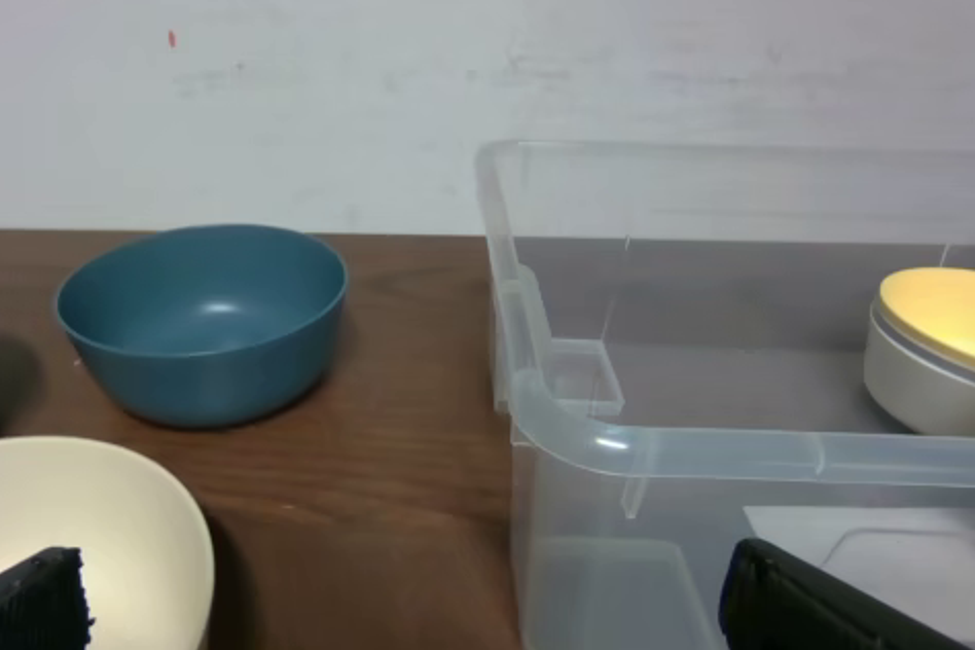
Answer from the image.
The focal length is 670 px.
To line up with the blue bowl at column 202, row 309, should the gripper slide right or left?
left

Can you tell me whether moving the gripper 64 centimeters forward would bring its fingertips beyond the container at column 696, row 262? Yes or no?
yes

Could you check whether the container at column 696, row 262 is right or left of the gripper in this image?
right

